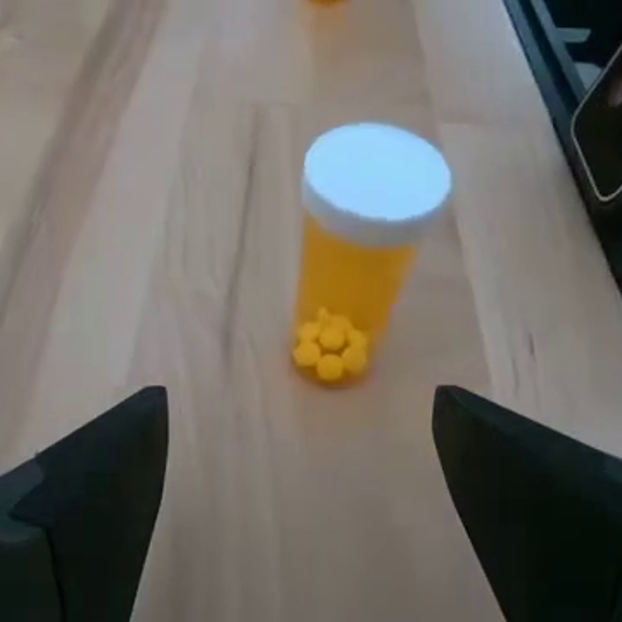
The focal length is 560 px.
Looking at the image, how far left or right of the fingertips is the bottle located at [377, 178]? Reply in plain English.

The off-center distance of the bottle located at [377, 178] from the gripper centerline is 1.2 centimetres right.

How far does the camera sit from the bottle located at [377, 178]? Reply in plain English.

Measured from the camera, the bottle located at [377, 178] is 9.7 centimetres away.

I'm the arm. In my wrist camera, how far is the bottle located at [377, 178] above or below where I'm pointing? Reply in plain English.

The TCP, moving up or down in the tool frame to center on the bottle located at [377, 178], needs to go 4.5 centimetres up.

